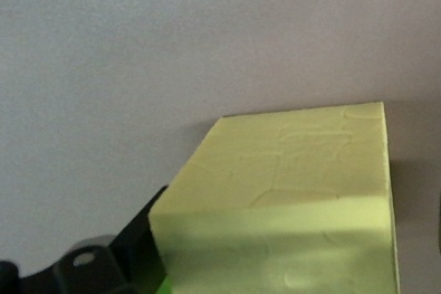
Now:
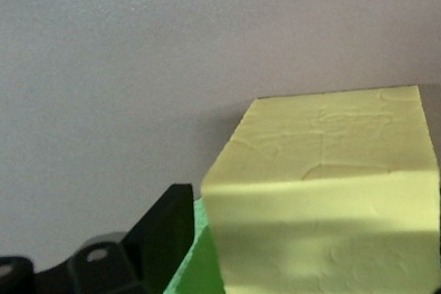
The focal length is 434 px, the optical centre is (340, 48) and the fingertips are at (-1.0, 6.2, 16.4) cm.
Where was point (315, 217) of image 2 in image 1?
[264, 243]
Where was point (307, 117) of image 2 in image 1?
[268, 137]
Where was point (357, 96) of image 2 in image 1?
[321, 114]
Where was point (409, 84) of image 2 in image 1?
[374, 100]
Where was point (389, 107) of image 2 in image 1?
[350, 126]
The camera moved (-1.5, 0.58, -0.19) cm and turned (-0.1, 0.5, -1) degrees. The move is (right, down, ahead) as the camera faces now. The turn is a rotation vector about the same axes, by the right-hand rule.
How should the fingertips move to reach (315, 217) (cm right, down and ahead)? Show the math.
In image 1: (264, 243)
Lens distortion: small
Without the rotation = (264, 243) rotated by (0.1, -0.5, 1) degrees = (257, 241)
Parallax in x = 257 - 315 = -58 px
Pixels from centre = 257 - 340 = -83 px
Depth = (focal length * move right - pixels from centre * move ahead) / parallax = (434 * (-1.5) - (-83) * (-0.19)) / (-58) = (-651 - 15.77) / (-58) = -666.77 / (-58) = 11.5 cm
Right of the camera = (x - centre x) * depth / focal length = (315 - 340) * 11.5 / 434 = -0.7 cm
Down from the camera = (y - centre y) * depth / focal length = (217 - 48) * 11.5 / 434 = 4.5 cm
Offset = (right, down, depth) - fingertips = (-0.7, 4.5, 11.5) - (-1.0, 6.2, 16.4) = (0.3, -1.7, -4.9) cm
Would the fingertips close on that exact spot? no
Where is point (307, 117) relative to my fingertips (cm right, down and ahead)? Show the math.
In image 1: (268, 137)
Lens distortion: small
Without the rotation = (268, 137) rotated by (0.1, -0.5, 1) degrees = (263, 135)
Parallax in x = 263 - 307 = -44 px
Pixels from centre = 263 - 340 = -77 px
Depth = (focal length * move right - pixels from centre * move ahead) / parallax = (434 * (-1.5) - (-77) * (-0.19)) / (-44) = (-651 - 14.63) / (-44) = -665.63 / (-44) = 15.1 cm
Right of the camera = (x - centre x) * depth / focal length = (307 - 340) * 15.1 / 434 = -1.1 cm
Down from the camera = (y - centre y) * depth / focal length = (117 - 48) * 15.1 / 434 = 2.4 cm
Offset = (right, down, depth) - fingertips = (-1.1, 2.4, 15.1) - (-1.0, 6.2, 16.4) = (-0.1, -3.8, -1.3) cm
Would the fingertips close on that exact spot? no
